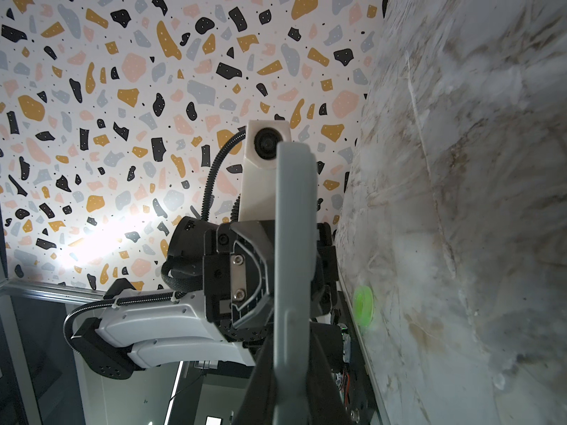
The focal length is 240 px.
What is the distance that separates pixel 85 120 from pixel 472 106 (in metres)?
0.791

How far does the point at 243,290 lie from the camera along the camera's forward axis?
0.148 metres

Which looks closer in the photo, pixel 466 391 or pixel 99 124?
pixel 466 391

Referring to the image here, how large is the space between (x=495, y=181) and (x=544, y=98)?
4.8 centimetres

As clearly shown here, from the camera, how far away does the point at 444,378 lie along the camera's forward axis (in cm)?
17.5

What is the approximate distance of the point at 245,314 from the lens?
146 millimetres

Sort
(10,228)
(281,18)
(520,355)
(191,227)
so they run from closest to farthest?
(520,355) < (191,227) < (281,18) < (10,228)

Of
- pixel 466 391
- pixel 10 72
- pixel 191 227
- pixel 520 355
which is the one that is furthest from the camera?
pixel 10 72

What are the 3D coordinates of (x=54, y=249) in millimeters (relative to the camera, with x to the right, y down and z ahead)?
(-670, 102, 722)

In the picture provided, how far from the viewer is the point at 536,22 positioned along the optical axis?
0.142m

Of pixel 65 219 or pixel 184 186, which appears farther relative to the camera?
pixel 65 219

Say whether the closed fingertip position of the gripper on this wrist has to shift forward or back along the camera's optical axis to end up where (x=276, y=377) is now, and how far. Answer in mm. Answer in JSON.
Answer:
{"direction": "back", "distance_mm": 23}

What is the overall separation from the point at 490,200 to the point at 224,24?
594 mm

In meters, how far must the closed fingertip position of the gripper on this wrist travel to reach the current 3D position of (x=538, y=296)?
0.132

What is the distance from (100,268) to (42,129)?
1.234ft

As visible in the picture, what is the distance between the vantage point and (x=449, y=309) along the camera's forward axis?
0.181m

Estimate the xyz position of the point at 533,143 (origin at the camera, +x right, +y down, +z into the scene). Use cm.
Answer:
(14.6, -3.7, 13.4)

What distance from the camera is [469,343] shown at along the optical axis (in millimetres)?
159

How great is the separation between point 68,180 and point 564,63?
2.996ft

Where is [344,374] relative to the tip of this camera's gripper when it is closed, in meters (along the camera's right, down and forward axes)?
(0.084, 0.166, 0.244)

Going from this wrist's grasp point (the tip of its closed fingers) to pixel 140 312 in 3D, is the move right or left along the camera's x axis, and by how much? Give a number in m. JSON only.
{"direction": "left", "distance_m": 0.188}

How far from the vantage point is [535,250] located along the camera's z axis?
0.125m

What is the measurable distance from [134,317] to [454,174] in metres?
0.391

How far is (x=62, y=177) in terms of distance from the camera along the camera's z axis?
66.4 centimetres

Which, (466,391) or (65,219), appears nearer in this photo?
(466,391)

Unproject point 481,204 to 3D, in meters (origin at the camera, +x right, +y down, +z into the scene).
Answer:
(0.140, -0.006, 0.164)

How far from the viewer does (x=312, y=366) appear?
7.5 cm
